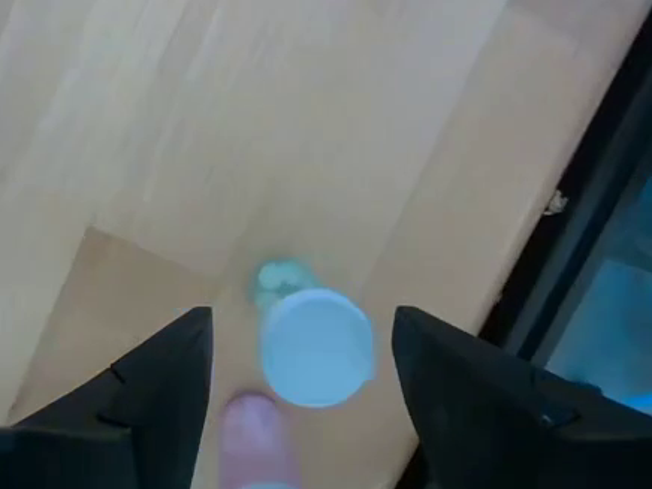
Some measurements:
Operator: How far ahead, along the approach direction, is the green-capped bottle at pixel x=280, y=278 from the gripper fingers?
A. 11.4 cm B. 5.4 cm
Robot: B
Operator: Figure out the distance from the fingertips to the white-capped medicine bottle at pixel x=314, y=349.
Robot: 0.6 cm.
